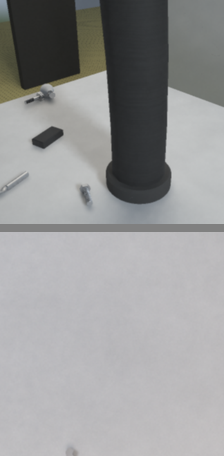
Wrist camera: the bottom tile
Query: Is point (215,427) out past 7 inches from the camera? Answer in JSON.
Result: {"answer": true}
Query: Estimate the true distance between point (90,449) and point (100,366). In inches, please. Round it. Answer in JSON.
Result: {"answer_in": 3}
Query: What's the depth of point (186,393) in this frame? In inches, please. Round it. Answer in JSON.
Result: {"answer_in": 14}
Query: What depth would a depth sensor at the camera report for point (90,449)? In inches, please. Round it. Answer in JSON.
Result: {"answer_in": 13}
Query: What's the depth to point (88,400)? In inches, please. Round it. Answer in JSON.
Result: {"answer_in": 14}
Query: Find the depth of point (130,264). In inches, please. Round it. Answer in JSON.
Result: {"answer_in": 15}
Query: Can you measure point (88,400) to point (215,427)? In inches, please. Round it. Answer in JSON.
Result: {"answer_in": 5}
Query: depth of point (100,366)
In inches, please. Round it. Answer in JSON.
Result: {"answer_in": 14}
